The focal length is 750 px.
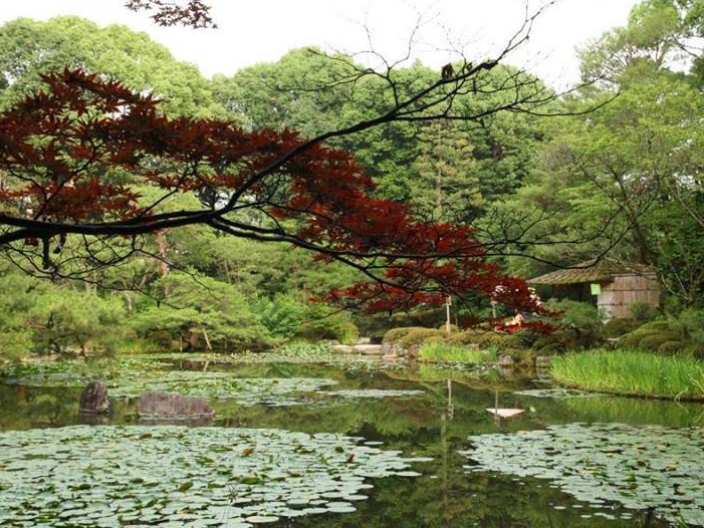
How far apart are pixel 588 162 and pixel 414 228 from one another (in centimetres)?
1213

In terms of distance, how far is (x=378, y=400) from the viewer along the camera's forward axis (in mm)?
9602

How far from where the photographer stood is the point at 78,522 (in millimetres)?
3968

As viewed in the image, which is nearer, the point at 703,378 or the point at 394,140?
the point at 703,378

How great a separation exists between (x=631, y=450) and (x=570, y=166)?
10540mm

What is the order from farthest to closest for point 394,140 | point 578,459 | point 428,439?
1. point 394,140
2. point 428,439
3. point 578,459

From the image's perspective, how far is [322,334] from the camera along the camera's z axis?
22.4 m

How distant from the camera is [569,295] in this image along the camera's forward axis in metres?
19.6

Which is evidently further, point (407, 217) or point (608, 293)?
point (608, 293)

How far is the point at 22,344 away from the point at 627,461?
8.07m

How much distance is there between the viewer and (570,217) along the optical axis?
52.7ft

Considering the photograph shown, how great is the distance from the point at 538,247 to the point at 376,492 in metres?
11.5

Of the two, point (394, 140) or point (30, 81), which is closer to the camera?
point (30, 81)

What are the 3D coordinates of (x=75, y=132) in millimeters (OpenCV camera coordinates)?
(-1062, -508, 2850)

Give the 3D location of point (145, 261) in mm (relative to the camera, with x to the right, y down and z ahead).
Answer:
(-4851, -61, 17460)

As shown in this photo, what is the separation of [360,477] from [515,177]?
835 inches

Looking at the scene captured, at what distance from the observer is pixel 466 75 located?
2140mm

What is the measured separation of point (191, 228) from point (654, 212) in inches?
457

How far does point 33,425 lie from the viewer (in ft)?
24.9

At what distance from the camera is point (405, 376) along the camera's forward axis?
1305 centimetres

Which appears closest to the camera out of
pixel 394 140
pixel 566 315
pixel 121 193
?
pixel 121 193

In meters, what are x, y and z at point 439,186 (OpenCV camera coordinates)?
(2.67, -2.38, 22.94)

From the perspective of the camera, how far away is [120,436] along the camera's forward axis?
672 cm
